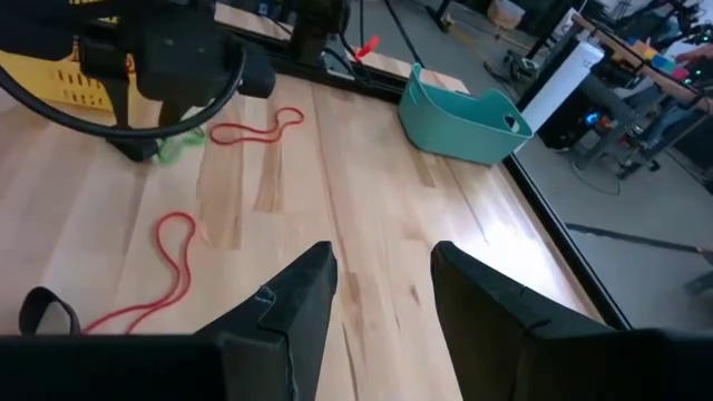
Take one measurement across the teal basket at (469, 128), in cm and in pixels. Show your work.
True span: about 20.2 cm
Opposite edges: (401, 101), (525, 142)
Apparent span = sqrt((525 - 401)^2 + (142 - 101)^2) = 131 px
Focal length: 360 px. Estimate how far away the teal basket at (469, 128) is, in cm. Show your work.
Distance from the camera = focal length * true span / apparent span = 360 * 20.2 / 131 = 55.5 cm
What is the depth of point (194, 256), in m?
0.302
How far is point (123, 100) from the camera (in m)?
0.286
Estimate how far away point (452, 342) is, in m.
0.090
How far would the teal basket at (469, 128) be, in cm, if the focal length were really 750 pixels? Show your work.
Distance from the camera = focal length * true span / apparent span = 750 * 20.2 / 131 = 115.6 cm
